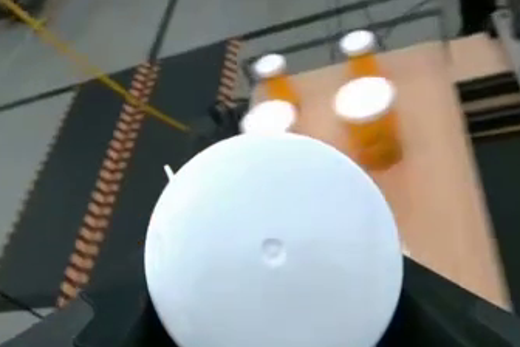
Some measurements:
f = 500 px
How broad is the white cap at pixel x=364, y=98? (in millimetres)

Looks like 46 mm.

